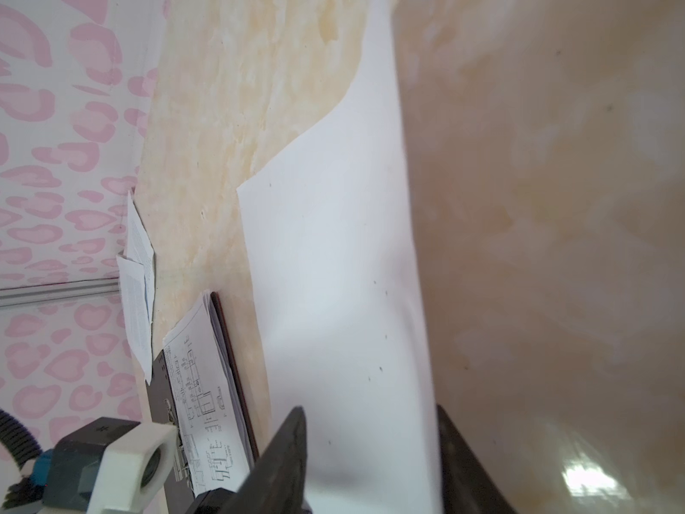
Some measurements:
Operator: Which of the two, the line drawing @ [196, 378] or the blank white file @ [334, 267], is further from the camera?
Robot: the line drawing
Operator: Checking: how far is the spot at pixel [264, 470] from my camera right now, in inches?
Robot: about 2.7 in
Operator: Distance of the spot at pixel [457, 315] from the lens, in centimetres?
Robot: about 11.3 cm
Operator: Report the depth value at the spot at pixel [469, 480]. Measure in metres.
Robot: about 0.061 m
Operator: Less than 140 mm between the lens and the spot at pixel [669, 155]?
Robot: yes
